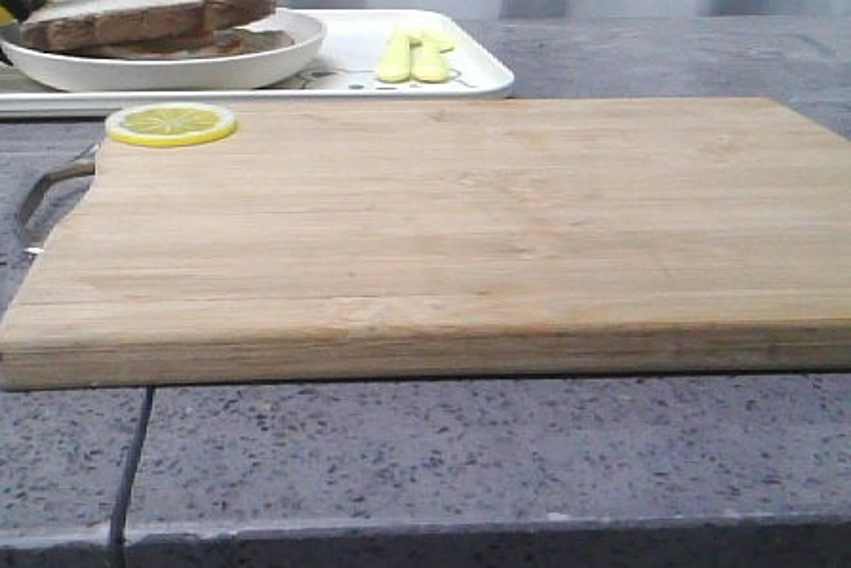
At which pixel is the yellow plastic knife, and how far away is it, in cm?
(427, 69), 56.1 cm
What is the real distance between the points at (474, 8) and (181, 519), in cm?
68.5
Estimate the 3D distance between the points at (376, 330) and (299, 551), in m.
0.07
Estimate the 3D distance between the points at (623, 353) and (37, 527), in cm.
15.9
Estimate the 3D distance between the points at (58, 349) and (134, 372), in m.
0.02
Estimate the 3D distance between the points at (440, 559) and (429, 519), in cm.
1.0
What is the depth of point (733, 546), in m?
0.21
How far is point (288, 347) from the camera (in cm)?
25.5
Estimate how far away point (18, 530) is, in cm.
20.5
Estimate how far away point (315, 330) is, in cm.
25.5
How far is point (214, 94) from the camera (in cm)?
49.4
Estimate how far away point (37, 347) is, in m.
0.25
